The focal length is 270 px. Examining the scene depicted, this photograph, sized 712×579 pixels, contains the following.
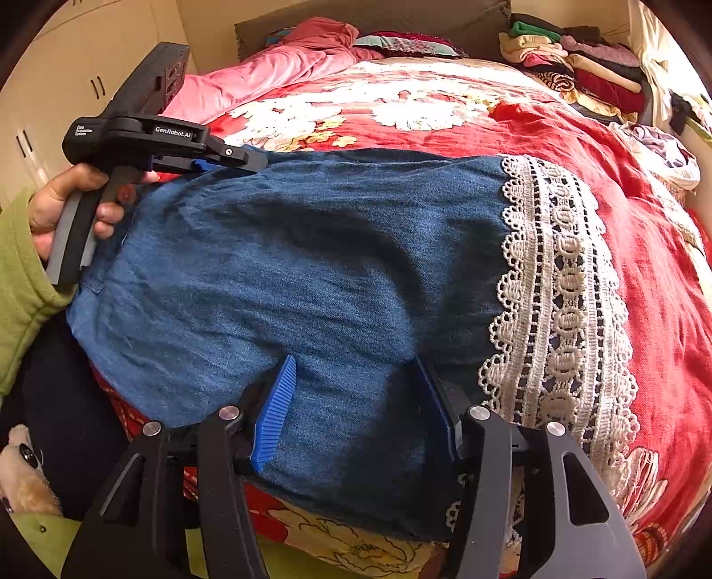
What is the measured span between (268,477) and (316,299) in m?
0.082

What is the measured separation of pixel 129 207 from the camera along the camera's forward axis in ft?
0.629

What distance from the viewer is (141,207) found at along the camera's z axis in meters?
0.195

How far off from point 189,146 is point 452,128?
0.250m

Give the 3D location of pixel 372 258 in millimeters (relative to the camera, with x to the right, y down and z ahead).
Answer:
(8, -16, 123)

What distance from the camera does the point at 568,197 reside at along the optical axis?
107 mm

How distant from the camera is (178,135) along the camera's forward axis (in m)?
0.128

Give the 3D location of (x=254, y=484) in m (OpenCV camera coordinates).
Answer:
(-0.045, 0.087, 0.096)

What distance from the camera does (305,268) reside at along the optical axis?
130 millimetres

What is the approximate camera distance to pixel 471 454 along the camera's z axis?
6.1 cm

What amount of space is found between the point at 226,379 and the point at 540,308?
0.141 m

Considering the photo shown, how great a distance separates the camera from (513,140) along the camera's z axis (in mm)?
205

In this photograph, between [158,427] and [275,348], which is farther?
[275,348]

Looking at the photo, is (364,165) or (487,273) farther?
(364,165)

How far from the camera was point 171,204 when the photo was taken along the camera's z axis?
200mm

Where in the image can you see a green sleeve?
[22, 285]

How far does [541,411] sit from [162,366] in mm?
185
